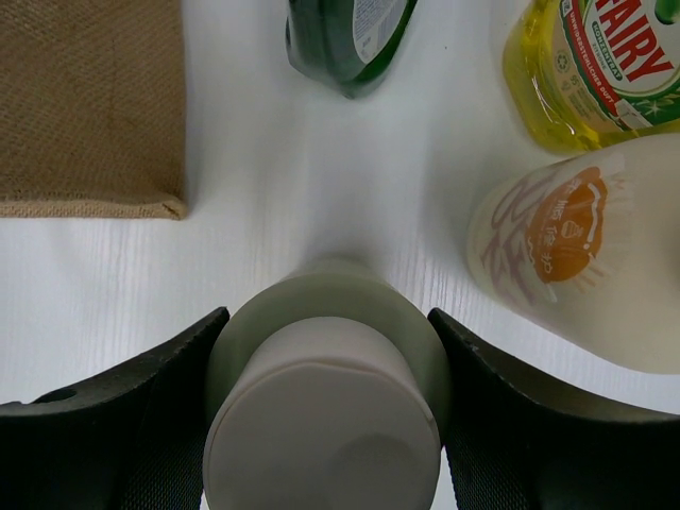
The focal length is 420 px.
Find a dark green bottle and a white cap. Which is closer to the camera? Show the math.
Dark green bottle: at (341, 41), depth ≈ 16.4 cm
White cap: at (324, 425), depth ≈ 7.6 cm
Comparison: 7.6 < 16.4
Closer: white cap
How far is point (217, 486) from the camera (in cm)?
7.6
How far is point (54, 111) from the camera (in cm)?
14.3
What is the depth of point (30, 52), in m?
0.132
